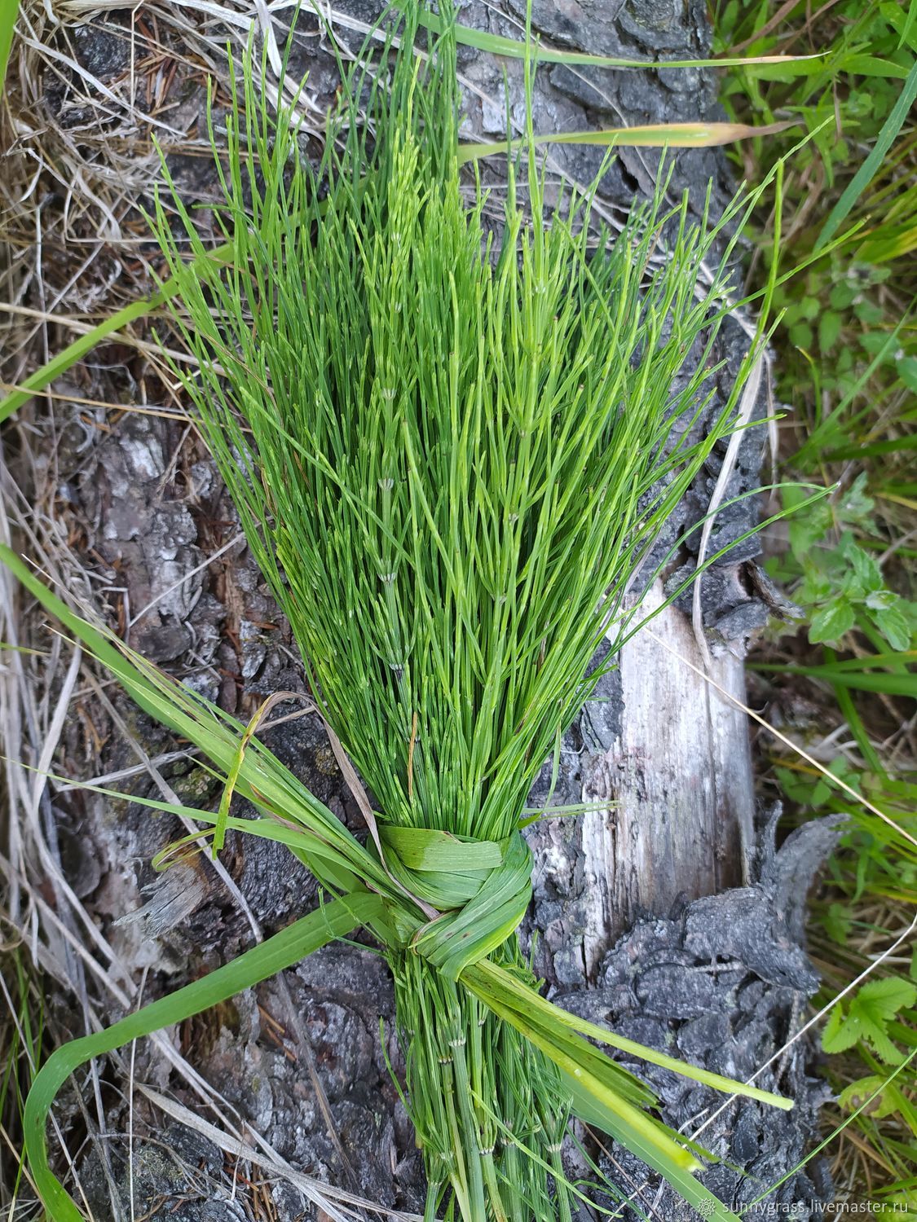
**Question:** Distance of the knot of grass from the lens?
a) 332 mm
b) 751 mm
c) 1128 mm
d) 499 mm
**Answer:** a) 332 mm

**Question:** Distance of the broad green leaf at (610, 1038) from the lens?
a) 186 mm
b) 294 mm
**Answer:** b) 294 mm

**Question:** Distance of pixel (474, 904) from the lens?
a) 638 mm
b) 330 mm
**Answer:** b) 330 mm

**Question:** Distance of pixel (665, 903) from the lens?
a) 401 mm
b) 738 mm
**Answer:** a) 401 mm

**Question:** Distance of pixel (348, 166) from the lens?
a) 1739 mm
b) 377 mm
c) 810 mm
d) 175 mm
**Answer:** b) 377 mm

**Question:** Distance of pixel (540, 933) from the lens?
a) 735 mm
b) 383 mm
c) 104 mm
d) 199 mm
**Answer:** b) 383 mm

